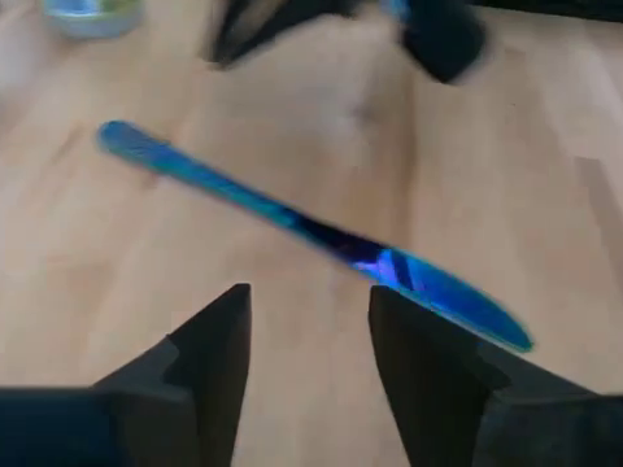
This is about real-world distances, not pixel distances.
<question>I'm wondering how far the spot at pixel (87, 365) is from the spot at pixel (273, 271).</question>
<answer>around 79 mm</answer>
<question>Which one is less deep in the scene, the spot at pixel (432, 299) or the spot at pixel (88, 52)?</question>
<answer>the spot at pixel (432, 299)</answer>
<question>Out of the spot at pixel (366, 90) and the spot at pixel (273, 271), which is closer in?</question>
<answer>the spot at pixel (273, 271)</answer>
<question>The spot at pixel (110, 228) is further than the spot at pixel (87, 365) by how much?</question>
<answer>around 34 mm</answer>
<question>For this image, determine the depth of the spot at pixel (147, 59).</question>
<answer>around 252 mm</answer>
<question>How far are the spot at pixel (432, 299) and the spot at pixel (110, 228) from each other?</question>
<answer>around 143 mm</answer>
